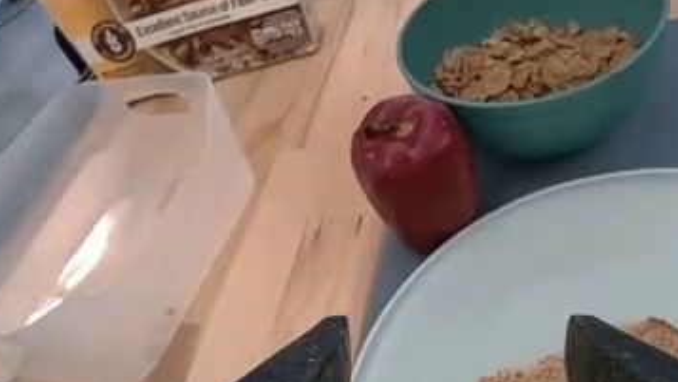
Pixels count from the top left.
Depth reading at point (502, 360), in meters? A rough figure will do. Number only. 0.27
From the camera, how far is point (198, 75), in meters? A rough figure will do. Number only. 0.41
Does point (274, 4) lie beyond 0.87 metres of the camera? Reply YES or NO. NO
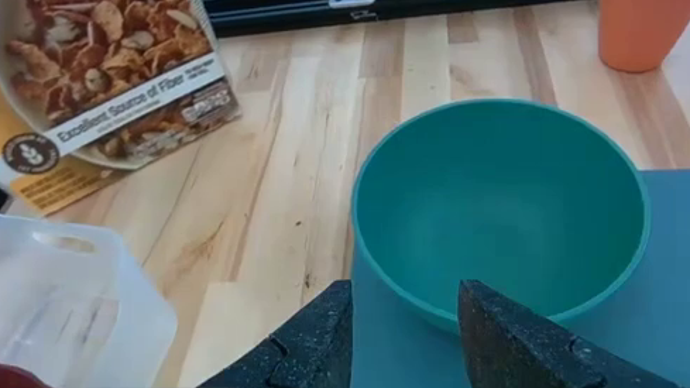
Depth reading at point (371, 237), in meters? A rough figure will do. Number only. 0.26
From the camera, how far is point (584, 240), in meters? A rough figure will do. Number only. 0.26
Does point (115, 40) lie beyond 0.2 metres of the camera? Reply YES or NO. YES
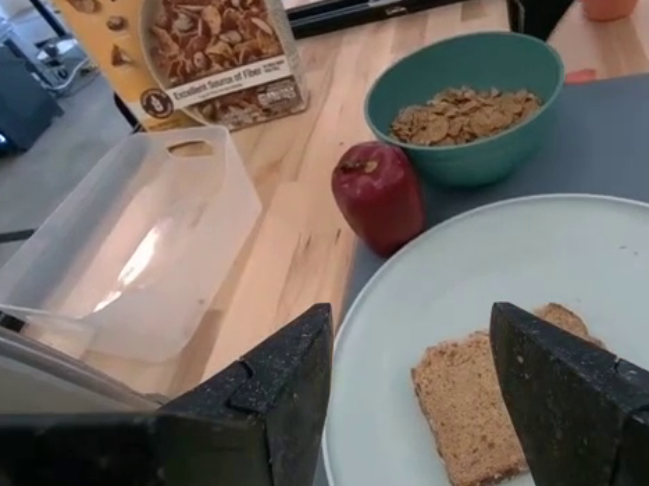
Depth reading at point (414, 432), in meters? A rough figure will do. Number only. 0.24
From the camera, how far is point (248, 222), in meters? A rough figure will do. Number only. 0.42
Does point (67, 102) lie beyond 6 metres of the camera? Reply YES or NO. NO
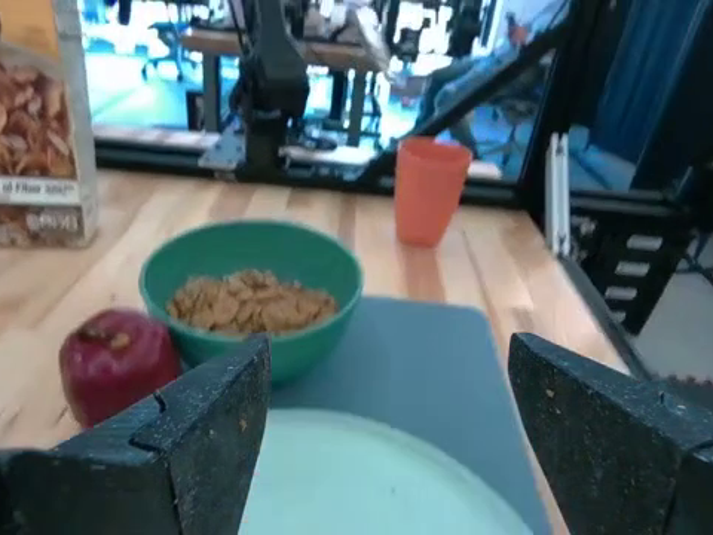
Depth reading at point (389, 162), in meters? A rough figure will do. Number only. 0.63
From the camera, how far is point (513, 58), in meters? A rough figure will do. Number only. 0.56
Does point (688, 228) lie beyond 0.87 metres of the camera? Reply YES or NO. NO
